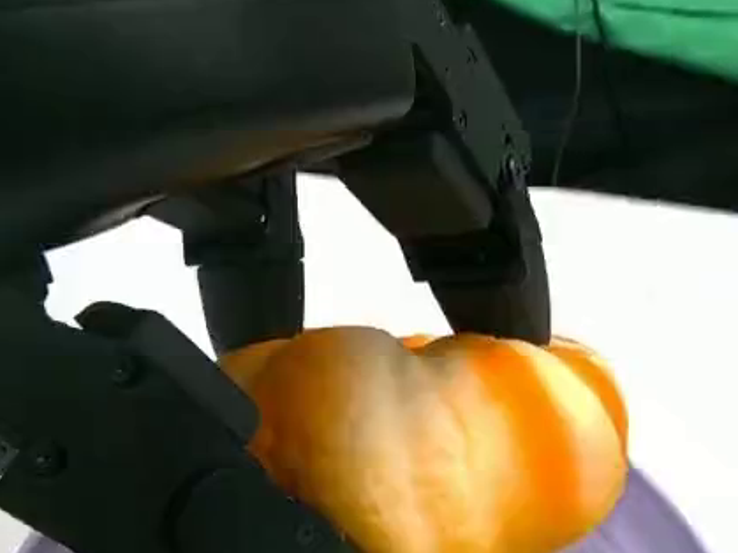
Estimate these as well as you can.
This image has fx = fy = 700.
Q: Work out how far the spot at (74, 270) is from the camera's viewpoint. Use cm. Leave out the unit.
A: 35.1
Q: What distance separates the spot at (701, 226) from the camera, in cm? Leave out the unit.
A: 45.4
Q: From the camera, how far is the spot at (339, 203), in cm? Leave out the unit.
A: 43.5
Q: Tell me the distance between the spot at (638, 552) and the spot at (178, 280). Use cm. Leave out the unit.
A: 24.3
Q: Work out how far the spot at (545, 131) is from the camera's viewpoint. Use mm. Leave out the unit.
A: 641
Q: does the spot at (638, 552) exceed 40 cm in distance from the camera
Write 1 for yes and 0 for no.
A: 0
